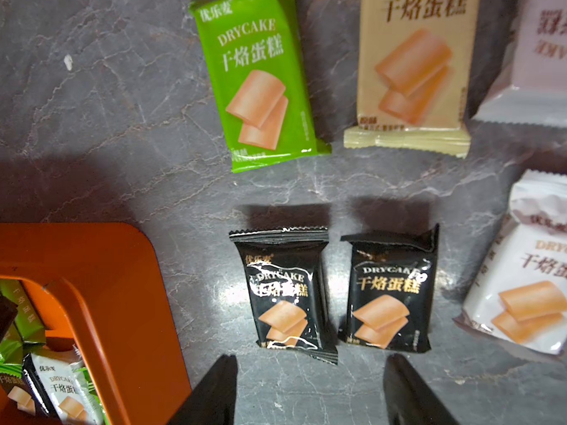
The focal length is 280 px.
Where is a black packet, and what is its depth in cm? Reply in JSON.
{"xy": [279, 254], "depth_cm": 15.4}
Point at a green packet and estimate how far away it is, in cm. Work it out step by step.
Position in the image: (249, 34)
Edges: (212, 86), (302, 62)
Span in pixels = √((302 − 212)² + (86 − 62)²) = 93 px
Real span ≈ 4.3 cm
Depth = focal length × real span / span in pixels = 280 × 4.3 / 93 = 12.9 cm
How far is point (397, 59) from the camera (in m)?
0.114
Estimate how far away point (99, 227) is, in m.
0.181
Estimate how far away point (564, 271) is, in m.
0.128
